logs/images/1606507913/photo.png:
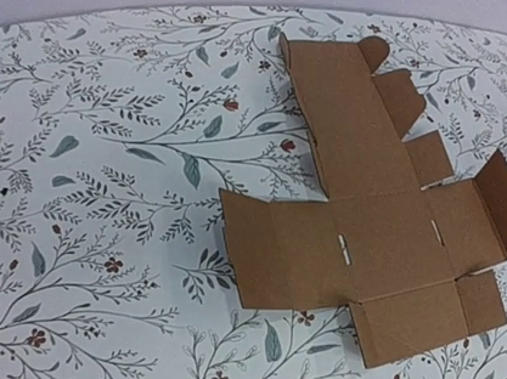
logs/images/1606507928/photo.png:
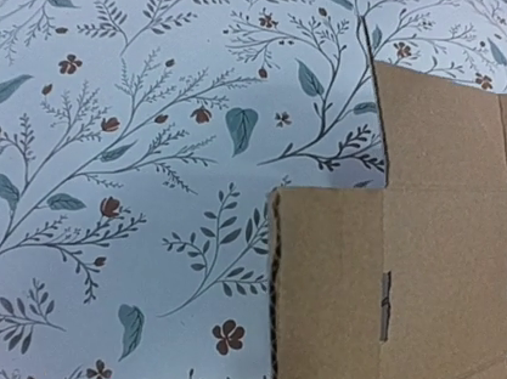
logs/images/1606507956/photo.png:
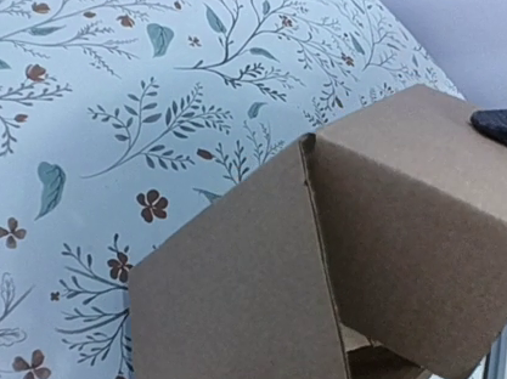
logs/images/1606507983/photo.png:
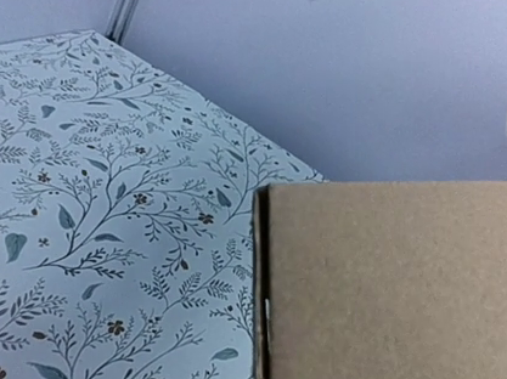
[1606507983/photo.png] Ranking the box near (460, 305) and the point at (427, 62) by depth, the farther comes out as the point at (427, 62).
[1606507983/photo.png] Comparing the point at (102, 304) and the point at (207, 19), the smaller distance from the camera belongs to the point at (102, 304).
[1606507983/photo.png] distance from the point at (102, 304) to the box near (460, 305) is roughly 0.311 metres
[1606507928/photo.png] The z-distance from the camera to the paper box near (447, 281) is 0.181 metres.
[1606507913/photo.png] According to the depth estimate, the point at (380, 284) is 0.352 metres from the camera.
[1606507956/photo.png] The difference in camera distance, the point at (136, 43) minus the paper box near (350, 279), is 0.142 metres.
